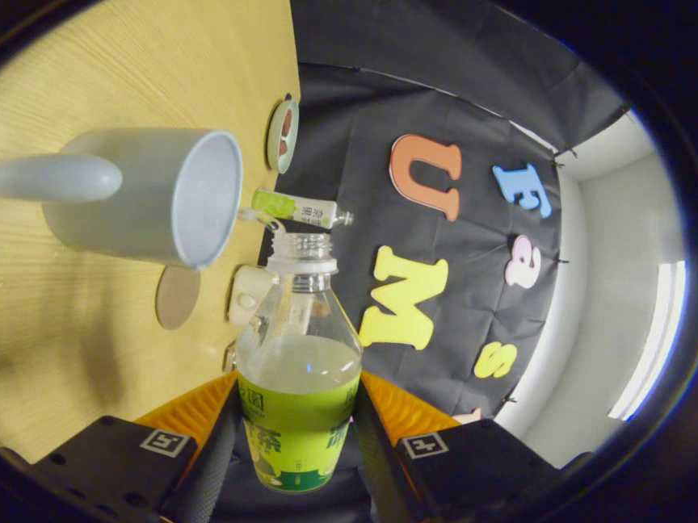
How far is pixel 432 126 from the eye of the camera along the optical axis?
2.632ft

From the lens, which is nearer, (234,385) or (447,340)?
(234,385)

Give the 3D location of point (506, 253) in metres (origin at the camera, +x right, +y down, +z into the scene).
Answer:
(0.651, -0.045, 0.915)

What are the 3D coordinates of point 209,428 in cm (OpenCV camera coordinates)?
(-5.1, 7.6, 7.0)

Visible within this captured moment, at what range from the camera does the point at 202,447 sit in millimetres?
56

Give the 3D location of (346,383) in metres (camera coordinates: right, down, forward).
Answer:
(0.001, 0.062, 0.104)

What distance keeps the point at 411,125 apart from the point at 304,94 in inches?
15.14

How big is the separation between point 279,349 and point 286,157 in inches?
24.28

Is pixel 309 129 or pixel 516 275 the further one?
pixel 516 275

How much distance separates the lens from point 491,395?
0.986 m

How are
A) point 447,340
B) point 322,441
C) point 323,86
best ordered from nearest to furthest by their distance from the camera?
point 322,441
point 323,86
point 447,340

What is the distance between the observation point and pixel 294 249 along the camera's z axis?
0.111 meters

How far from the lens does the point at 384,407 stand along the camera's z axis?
0.322 feet

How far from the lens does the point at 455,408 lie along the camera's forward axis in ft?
3.030

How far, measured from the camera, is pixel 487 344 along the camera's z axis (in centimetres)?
92.7

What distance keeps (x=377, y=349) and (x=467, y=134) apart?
0.984 meters

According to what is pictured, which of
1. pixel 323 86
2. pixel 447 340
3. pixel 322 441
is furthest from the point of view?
pixel 447 340

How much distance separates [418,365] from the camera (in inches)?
33.59

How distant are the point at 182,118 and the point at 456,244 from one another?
87.0 cm

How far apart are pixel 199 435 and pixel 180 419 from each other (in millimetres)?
14

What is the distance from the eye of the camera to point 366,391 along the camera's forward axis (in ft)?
0.373

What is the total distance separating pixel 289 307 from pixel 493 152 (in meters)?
1.143
